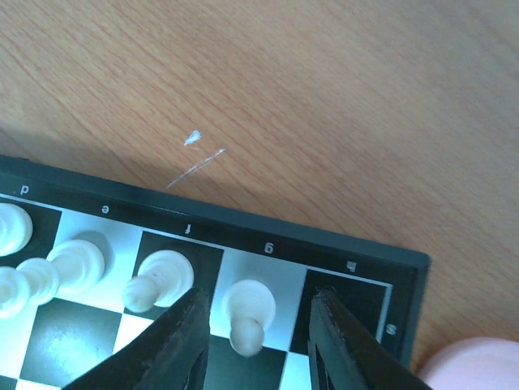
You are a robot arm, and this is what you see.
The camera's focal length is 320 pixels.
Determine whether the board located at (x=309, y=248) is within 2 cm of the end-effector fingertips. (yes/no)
no
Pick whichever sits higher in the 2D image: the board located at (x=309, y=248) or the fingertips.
the board located at (x=309, y=248)
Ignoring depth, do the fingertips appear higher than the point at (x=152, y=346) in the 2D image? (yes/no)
yes
